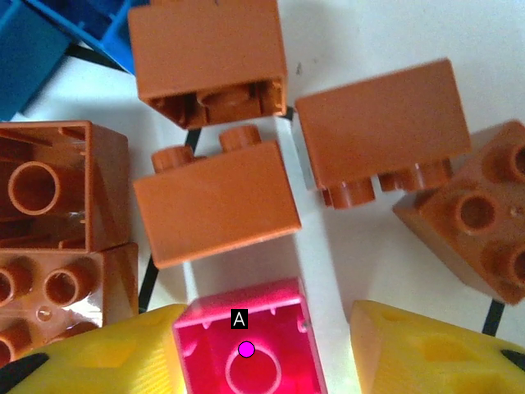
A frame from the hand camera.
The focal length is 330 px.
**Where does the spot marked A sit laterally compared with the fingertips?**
6 mm to the left

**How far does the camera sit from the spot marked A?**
76 mm

